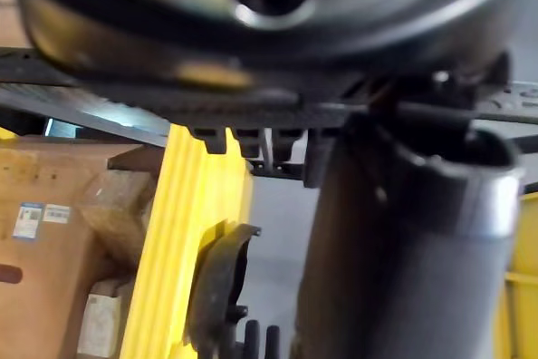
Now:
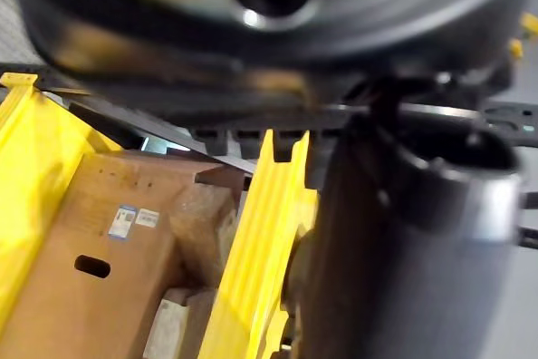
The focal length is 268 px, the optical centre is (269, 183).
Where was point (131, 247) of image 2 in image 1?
[43, 246]
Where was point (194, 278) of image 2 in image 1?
[124, 267]
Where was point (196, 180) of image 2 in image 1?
[110, 167]
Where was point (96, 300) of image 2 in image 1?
[13, 307]
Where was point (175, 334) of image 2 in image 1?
[108, 326]
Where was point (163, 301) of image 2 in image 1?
[90, 296]
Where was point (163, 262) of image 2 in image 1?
[83, 257]
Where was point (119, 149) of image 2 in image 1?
[11, 136]
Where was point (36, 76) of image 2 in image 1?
out of view
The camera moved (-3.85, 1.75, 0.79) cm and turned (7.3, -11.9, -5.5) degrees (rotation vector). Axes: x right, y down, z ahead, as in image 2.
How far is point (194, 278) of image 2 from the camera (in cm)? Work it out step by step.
Same point in image 1: (124, 267)
Lens distortion: small
Corrected for the turn = (124, 267) rotated by (-7.3, 11.9, 5.5) degrees = (177, 286)
Parallax in x = 177 - 194 = -17 px
Pixels from centre = 177 - 269 = -92 px
Depth = (focal length × move right - pixels from centre × move ahead) / parallax = (268 × (-3.85) - (-92) × 0.79) / (-17) = (-1031.8 - (-72.68)) / (-17) = -959.12 / (-17) = 56.4 cm
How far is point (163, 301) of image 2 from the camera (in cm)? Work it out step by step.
Same point in image 1: (90, 296)
Lens distortion: small
Corrected for the turn = (90, 296) rotated by (-7.3, 11.9, 5.5) degrees = (144, 308)
Parallax in x = 144 - 163 = -19 px
Pixels from centre = 144 - 269 = -125 px
Depth = (focal length × move right - pixels from centre × move ahead) / parallax = (268 × (-3.85) - (-125) × 0.79) / (-19) = (-1031.8 - (-98.75)) / (-19) = -933.05 / (-19) = 49.1 cm
